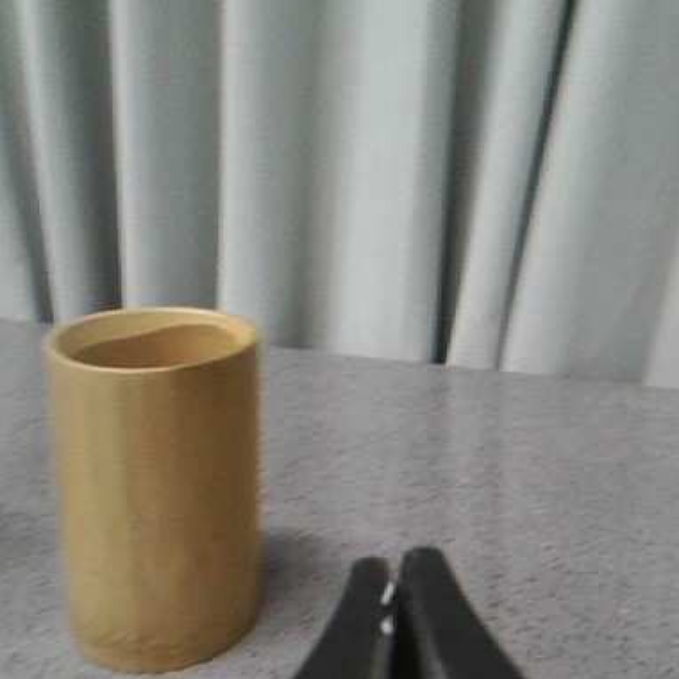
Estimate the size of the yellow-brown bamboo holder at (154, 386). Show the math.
True size ≈ 14.9 cm
Opposite edges: (150, 308), (150, 670)
Size in pixels = 670 - 308 = 362 px
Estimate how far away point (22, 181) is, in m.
0.76
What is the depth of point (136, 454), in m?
0.32
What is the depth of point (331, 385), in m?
0.66
